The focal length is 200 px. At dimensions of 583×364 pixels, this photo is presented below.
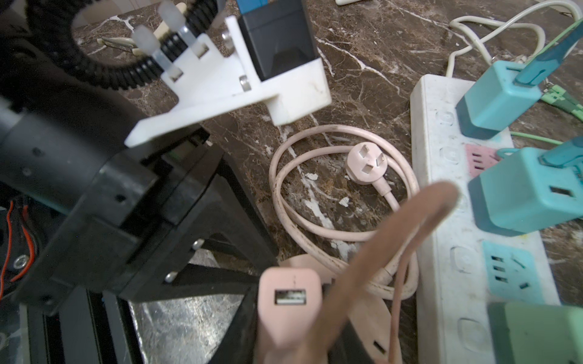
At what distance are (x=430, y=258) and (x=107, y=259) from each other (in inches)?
7.18

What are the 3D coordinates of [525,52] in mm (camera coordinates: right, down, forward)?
(336, -171, 293)

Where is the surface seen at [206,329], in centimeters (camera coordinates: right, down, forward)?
(-6.2, 10.3, 15.0)

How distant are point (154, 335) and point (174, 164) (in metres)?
0.141

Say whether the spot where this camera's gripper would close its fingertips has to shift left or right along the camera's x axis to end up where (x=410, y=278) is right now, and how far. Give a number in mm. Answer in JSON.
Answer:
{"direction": "right", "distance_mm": 87}

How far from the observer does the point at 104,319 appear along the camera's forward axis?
0.153 metres

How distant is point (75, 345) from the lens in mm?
144

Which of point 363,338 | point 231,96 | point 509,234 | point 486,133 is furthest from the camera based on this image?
point 486,133

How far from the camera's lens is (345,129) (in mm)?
213

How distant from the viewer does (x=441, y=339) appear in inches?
4.83

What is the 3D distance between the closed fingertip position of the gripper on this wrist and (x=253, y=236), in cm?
3.2

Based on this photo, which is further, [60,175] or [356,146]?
[356,146]

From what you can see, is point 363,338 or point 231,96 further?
point 363,338

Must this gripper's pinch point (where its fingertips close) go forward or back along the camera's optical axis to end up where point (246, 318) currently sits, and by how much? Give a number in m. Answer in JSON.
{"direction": "back", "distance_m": 0.030}

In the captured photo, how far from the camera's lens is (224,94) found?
0.324 feet

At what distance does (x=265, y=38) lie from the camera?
0.284 feet

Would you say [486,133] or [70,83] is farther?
[486,133]

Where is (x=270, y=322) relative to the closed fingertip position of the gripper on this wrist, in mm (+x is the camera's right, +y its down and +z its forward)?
(-6, -7, -29)

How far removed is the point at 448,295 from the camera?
5.21 inches

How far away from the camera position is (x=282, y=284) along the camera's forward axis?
71 mm

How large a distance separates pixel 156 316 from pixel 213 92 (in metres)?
0.159

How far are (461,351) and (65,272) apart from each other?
7.65 inches

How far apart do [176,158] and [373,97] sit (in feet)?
0.786

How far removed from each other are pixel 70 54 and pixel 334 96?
0.230m

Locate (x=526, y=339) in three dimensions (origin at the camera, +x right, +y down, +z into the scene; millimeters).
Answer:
(120, 77, 104)

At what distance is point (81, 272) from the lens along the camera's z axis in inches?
2.74

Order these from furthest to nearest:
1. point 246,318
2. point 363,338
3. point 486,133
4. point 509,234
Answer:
point 486,133, point 509,234, point 363,338, point 246,318
